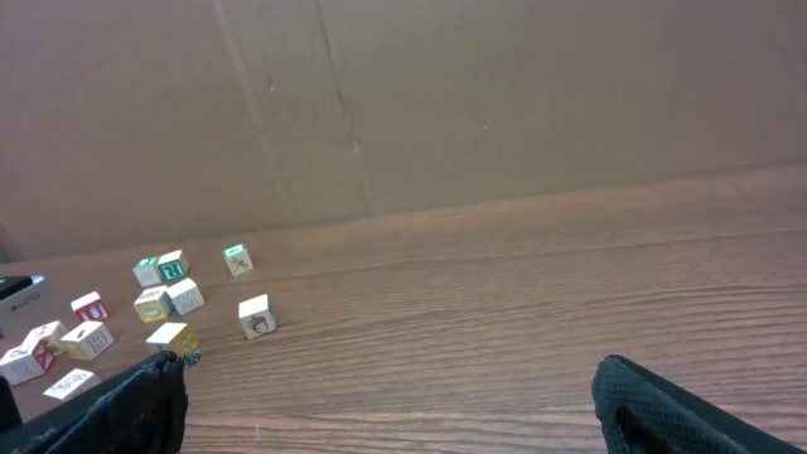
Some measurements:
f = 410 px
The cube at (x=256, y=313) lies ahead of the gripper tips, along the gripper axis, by 27 centimeters.
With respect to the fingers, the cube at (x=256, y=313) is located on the left.
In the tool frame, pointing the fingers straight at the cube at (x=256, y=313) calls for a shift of 15 centimeters to the left and 18 centimeters down.
